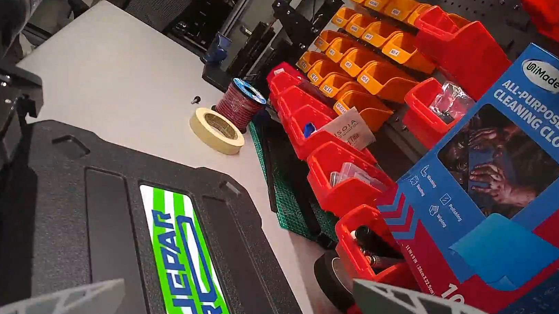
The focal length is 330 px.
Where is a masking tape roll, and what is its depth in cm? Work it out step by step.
Location: (209, 125)
Endpoints: (192, 115), (241, 147)
Span in the image = sqrt((241 - 192)**2 + (147 - 115)**2) = 59 px
True span ~ 11.1 cm
Depth = focal length * true span / span in the image = 330 * 11.1 / 59 = 62.1 cm
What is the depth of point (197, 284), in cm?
21.5
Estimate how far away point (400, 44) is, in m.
0.642
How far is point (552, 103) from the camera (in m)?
0.242
